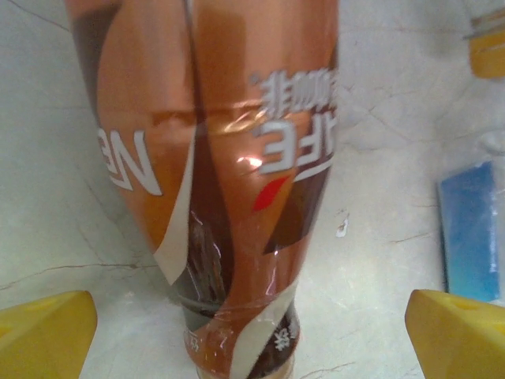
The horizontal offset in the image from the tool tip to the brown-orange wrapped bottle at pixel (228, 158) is four millimetres left.
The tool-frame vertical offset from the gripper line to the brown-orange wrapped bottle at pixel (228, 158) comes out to fifty-two millimetres up.
